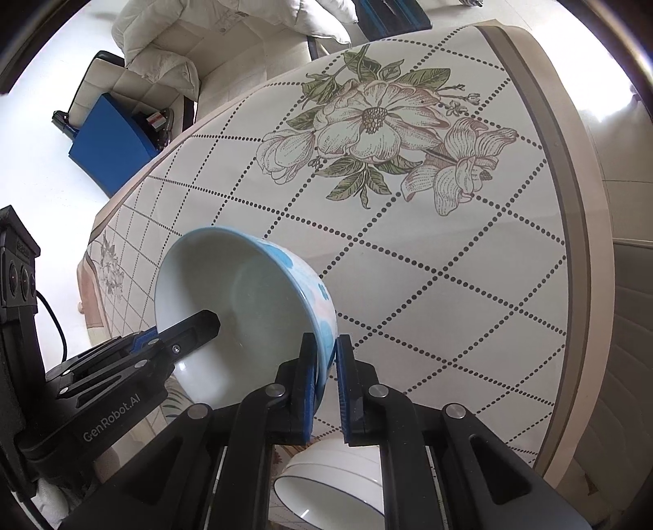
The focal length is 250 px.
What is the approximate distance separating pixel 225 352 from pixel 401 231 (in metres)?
0.14

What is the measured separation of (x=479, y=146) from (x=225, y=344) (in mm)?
217

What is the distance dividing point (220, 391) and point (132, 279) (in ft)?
1.03

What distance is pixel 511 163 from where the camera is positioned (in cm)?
11.9

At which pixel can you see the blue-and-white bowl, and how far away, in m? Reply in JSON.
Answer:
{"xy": [245, 302], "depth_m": 0.162}

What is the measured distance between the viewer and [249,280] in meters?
0.16

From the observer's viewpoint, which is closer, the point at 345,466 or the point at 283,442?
the point at 283,442

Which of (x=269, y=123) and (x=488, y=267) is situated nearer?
(x=488, y=267)

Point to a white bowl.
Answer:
[327, 485]

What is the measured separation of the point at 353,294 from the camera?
17.9 centimetres

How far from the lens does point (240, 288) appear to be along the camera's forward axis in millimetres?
161

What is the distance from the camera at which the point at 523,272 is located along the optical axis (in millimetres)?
129

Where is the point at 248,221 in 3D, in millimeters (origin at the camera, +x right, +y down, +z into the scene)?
(-65, -47, 204)

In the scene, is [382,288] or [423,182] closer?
[423,182]

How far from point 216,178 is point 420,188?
0.592 ft

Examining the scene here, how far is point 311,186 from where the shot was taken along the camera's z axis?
6.96 inches

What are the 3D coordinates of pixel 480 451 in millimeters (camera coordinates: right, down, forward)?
(44, 50, 49)

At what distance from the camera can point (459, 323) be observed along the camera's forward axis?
152 mm

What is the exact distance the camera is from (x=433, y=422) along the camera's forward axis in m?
0.07
